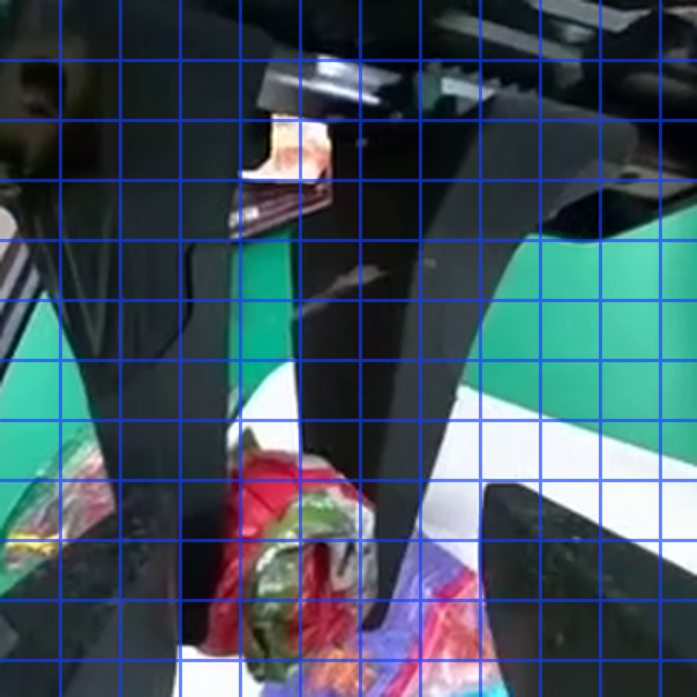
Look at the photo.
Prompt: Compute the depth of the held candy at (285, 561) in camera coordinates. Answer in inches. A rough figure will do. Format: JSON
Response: {"result_in": 5}

